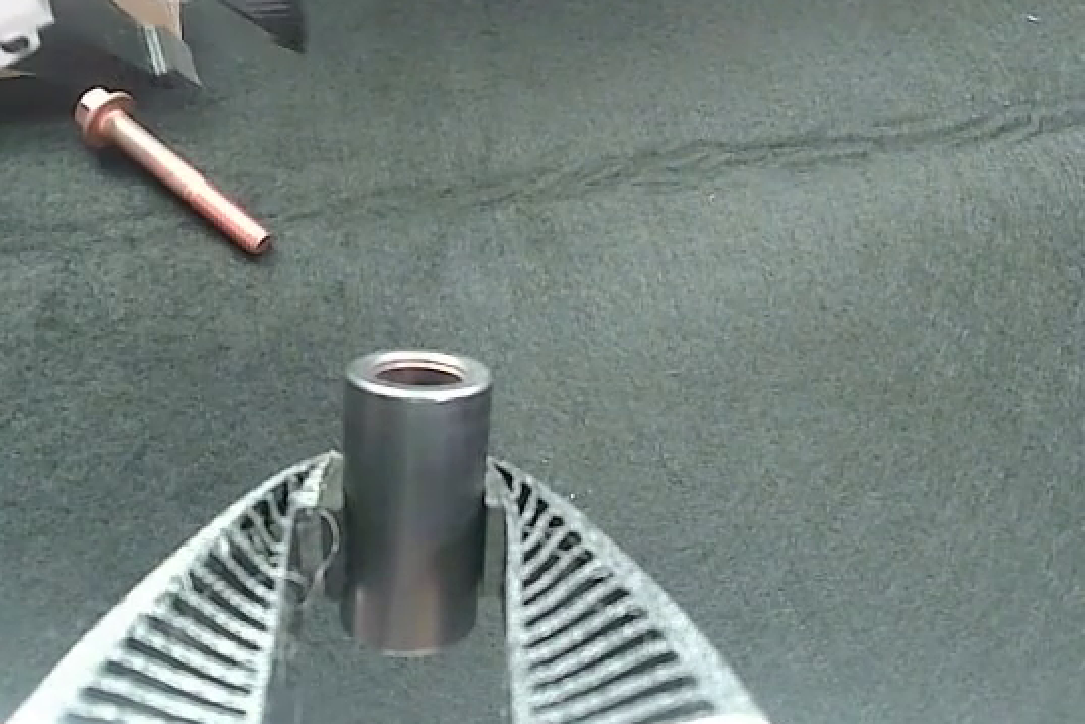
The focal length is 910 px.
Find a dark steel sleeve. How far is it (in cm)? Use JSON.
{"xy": [422, 499], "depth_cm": 11.3}
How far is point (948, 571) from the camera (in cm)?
25.9
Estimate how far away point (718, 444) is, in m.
0.27
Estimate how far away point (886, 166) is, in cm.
33.2
